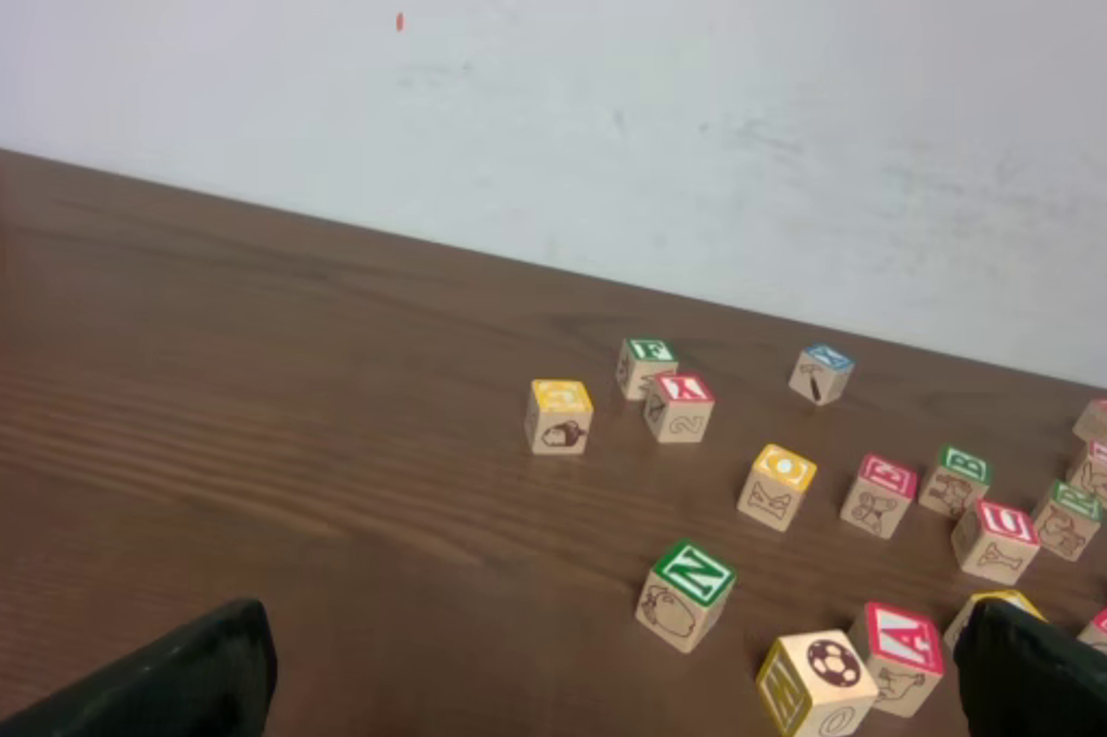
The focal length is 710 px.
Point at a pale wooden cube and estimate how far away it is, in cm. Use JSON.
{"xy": [817, 692], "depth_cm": 25.8}
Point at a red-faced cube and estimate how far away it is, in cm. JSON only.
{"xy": [997, 534], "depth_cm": 36.5}
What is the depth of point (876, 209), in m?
0.575
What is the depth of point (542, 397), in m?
0.388
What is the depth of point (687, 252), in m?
0.602
